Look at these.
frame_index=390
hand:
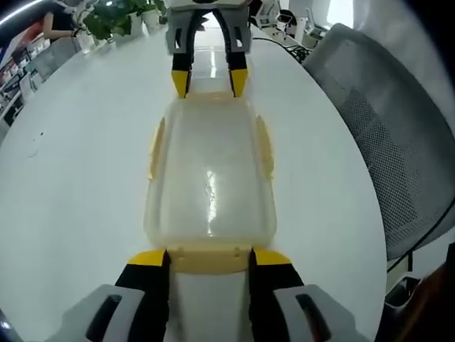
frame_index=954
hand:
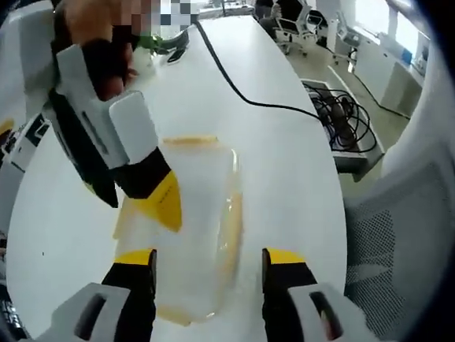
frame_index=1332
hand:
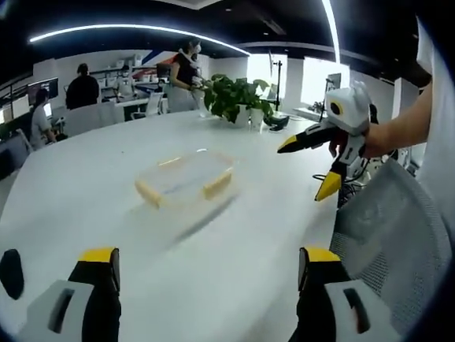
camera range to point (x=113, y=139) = 62.4 centimetres
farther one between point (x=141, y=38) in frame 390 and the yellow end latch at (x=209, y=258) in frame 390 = point (x=141, y=38) in frame 390
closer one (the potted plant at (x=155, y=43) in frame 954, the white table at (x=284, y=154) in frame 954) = the white table
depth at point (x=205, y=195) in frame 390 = 13.6 centimetres
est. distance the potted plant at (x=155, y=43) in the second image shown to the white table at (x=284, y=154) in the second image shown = 52.6 centimetres
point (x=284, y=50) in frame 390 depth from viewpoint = 36.4 centimetres
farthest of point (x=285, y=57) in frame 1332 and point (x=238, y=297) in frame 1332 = point (x=285, y=57) in frame 1332
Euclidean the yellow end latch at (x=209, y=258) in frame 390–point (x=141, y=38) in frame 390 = 75.2 centimetres
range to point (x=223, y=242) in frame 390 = 11.8 centimetres
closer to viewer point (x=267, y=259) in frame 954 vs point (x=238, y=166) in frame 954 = point (x=267, y=259) in frame 954
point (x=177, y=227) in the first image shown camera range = 12.2 centimetres
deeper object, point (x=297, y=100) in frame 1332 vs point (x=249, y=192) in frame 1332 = point (x=297, y=100) in frame 1332
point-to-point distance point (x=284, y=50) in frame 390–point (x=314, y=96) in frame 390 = 24.0 centimetres
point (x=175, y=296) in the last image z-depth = 14.7 centimetres
